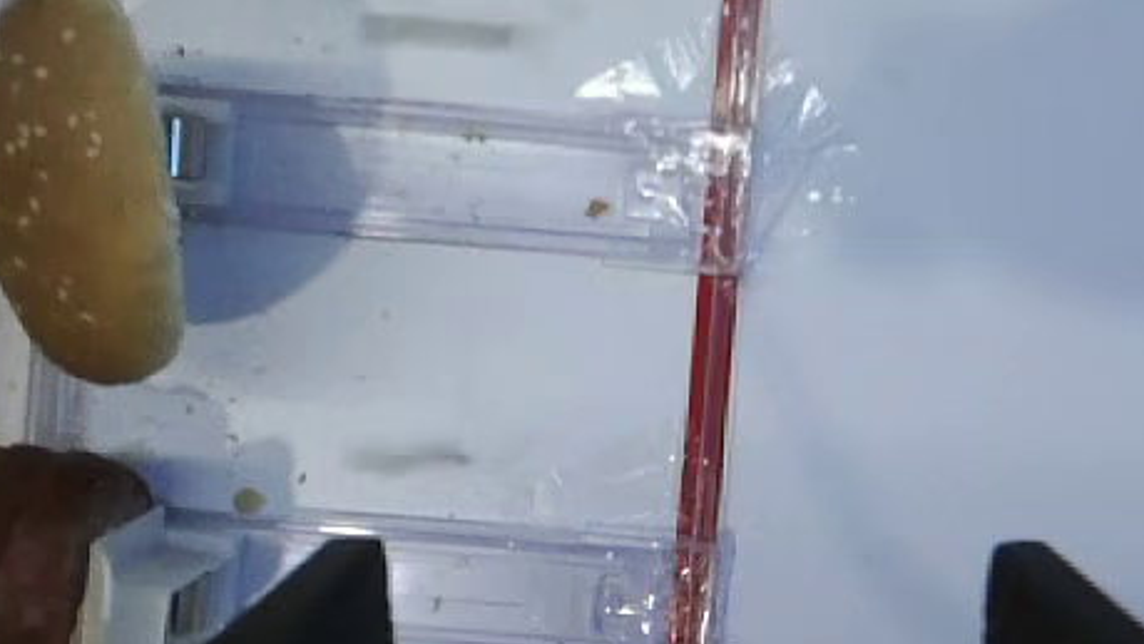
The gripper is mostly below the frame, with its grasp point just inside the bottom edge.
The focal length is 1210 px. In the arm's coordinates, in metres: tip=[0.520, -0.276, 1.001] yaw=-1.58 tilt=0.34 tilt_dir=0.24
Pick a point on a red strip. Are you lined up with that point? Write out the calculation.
Red strip: at (737, 93)
Going straight down, the gripper lands at: (748, 390)
Error right in the image ≈ -0.004 m
Error up in the image ≈ 0.076 m
Image right, in the arm's axes = (cos(yaw), sin(yaw)) = (cos(-1.58), sin(-1.58)) = (-0.009, -1.000)
Image up, in the arm's axes = (-sin(yaw), cos(yaw)) = (1.000, -0.009)
Move = error right × image right + error up × image up = -0.004 × (-0.009, -1.000) + 0.076 × (1.000, -0.009) = (0.076, 0.003) m
Goal = tip + move = (0.520, -0.276) + (0.076, 0.003) = (0.596, -0.273) m
Distance to move = √(0.076² + 0.003²) = 0.076 m
Lined up (within 0.02 m)? 0.076 ≥ 0.02, so no
